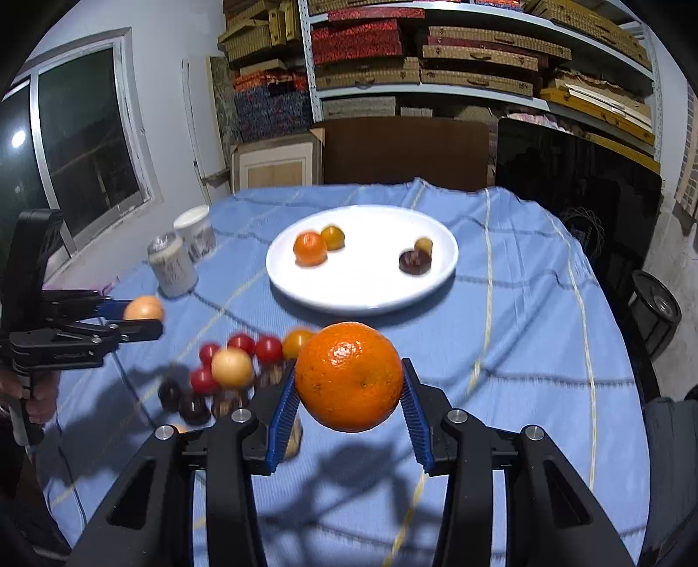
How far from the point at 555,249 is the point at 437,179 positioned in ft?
3.135

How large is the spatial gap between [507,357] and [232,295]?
346 millimetres

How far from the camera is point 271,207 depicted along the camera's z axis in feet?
1.963

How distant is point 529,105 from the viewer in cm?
78.3

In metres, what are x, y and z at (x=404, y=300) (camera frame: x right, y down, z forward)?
(0.053, 0.003, 0.263)

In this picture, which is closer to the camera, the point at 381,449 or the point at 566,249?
the point at 381,449

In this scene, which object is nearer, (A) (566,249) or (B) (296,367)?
(B) (296,367)

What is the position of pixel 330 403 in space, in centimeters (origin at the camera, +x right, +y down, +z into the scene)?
(-0.7, 3.8, 9.0)

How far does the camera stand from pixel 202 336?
29.4cm

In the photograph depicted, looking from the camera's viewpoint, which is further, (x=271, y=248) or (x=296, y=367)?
(x=271, y=248)

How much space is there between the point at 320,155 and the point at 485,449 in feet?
4.722

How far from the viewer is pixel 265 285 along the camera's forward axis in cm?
35.8

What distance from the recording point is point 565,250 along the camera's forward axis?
33.6cm

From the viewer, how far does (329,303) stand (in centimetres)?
26.7

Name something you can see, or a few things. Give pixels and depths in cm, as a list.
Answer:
- blue woven tablecloth [524, 314]: 24.3 cm
- orange [349, 376]: 9.2 cm
- white plate [362, 288]: 32.7 cm

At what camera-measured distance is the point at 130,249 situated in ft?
3.461

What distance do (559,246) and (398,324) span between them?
32.8 centimetres

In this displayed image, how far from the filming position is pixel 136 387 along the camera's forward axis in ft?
0.775
